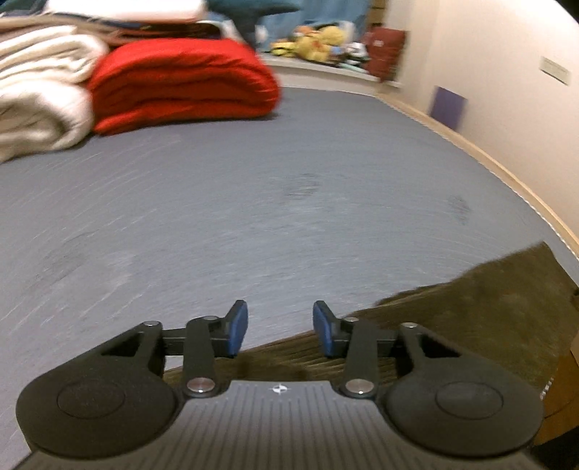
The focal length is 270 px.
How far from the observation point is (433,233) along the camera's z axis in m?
0.470

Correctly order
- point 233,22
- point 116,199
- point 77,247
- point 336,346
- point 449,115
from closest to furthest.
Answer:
point 336,346 < point 77,247 < point 116,199 < point 233,22 < point 449,115

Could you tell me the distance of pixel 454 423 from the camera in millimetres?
41

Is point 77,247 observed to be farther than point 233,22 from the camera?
No

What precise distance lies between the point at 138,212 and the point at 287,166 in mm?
339

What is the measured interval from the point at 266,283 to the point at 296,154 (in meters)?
0.429

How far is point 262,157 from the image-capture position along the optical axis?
24.35 inches

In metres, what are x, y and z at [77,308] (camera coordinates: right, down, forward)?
(-0.258, 0.085, 0.262)

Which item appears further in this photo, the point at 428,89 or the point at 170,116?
the point at 428,89

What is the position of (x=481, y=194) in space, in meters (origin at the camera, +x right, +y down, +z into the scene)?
(0.651, -0.153, 0.687)

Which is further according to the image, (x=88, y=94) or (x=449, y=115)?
(x=449, y=115)

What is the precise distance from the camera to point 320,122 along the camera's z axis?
0.906 metres

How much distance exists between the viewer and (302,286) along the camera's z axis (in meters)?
0.330

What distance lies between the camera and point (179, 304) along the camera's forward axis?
0.283 m

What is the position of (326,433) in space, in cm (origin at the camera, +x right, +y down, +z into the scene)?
(1.0, 4.1, 4.6)

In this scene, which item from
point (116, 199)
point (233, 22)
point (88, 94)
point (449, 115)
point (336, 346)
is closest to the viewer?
point (336, 346)

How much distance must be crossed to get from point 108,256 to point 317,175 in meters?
0.444

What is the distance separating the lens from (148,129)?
2.374ft

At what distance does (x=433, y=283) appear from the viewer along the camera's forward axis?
0.362 meters

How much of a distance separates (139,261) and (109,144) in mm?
532

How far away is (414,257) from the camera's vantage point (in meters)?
0.403

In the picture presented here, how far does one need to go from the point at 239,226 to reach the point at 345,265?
167mm

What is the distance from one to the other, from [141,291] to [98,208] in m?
0.238
